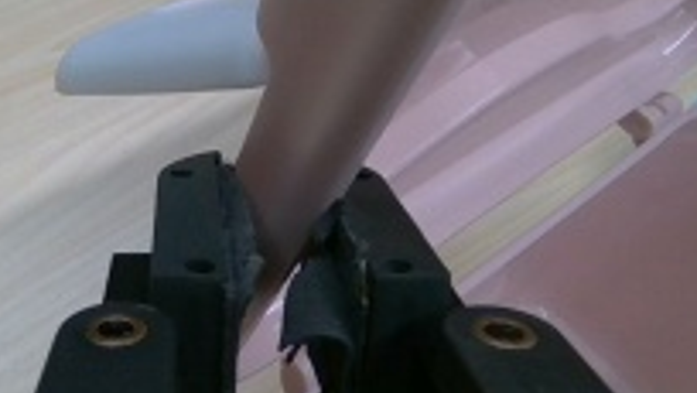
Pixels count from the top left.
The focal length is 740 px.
Prompt: Tell me the distance between the camera and point column 83, row 25. (Unit: cm)
Response: 37.2 centimeters

Prompt: Between point column 363, row 261 and point column 8, row 381, which is at greater depth?
Response: Point column 8, row 381

Prompt: Depth reading at point column 592, row 223? (Unit: cm)
Response: 31.2 centimeters

Prompt: closest to cam between point column 391, row 275 and point column 155, row 114?
Response: Point column 391, row 275

Prompt: Work out how far point column 203, row 340 is from the camera's viewpoint. (Unit: cm)
Response: 7.9 centimeters

